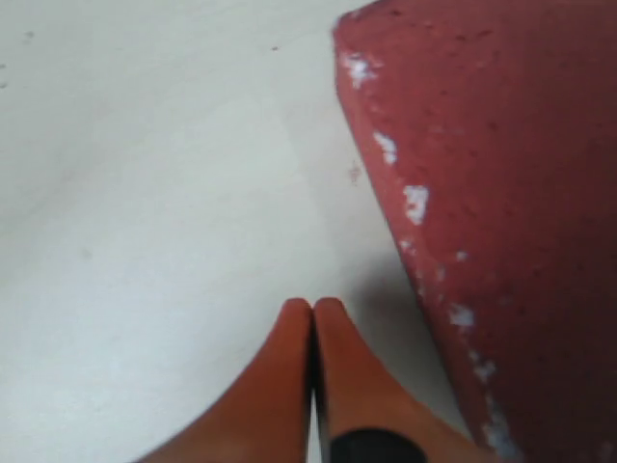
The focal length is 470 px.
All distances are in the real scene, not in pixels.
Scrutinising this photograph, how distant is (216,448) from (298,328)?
39 millimetres

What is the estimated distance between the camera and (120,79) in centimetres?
16.6

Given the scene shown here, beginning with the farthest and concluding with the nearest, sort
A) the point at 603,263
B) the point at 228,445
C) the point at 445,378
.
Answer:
the point at 445,378 → the point at 603,263 → the point at 228,445

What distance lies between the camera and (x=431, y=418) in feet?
0.223

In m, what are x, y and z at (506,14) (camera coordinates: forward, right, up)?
(0.108, 0.045, 0.044)

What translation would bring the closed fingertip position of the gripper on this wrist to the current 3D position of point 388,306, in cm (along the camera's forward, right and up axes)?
(3.1, 2.4, 0.1)

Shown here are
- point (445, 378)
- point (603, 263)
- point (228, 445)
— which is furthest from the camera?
point (445, 378)

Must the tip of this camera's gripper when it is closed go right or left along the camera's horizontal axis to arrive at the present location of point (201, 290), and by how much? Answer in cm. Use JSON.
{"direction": "left", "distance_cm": 3.6}

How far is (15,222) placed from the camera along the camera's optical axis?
0.532 ft

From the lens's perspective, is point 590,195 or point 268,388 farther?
point 590,195

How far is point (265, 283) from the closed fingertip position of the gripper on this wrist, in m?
0.038

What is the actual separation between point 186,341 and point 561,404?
106 millimetres

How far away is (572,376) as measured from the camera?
0.324 ft

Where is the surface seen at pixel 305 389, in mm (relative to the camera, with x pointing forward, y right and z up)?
(82, 0, -31)

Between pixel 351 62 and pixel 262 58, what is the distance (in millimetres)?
60

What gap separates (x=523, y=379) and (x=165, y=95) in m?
0.136

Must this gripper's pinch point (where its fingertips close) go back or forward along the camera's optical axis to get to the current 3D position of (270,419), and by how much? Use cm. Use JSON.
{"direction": "back", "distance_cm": 5.2}

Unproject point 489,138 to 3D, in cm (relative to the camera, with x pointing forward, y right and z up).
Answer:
(10.5, 4.0, 1.6)

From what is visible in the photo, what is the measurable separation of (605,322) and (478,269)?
1.07 inches

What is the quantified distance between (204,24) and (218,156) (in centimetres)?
4.7

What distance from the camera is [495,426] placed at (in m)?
0.103

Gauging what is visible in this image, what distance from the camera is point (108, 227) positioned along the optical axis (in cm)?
16.0

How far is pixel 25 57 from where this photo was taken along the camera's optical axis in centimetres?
16.9

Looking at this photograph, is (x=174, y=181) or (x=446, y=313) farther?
(x=174, y=181)

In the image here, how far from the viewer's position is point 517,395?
0.328ft

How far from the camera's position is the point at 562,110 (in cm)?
10.5
